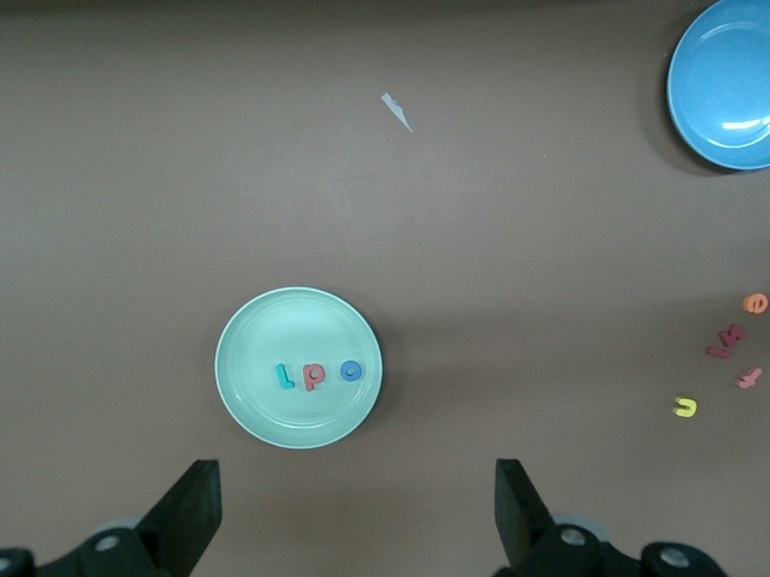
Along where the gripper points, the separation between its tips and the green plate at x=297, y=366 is 40.3 centimeters.
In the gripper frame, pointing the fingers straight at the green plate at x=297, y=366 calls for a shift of 10.2 centimeters left and 6.2 centimeters down.
